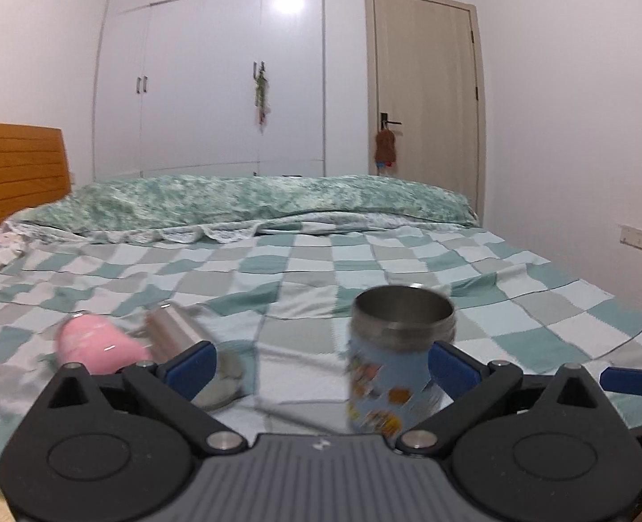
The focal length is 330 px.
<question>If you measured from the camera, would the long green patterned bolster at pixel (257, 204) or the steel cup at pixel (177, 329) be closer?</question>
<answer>the steel cup</answer>
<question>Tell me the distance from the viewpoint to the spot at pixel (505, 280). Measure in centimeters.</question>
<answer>about 54.1 cm</answer>
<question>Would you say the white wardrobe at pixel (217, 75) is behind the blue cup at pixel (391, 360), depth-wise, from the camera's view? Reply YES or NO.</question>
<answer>YES</answer>
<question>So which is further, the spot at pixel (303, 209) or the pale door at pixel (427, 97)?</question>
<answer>the pale door at pixel (427, 97)</answer>
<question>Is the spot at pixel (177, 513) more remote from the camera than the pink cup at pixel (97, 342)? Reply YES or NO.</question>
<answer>NO</answer>
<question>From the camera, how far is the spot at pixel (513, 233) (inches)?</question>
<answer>about 77.3 in</answer>
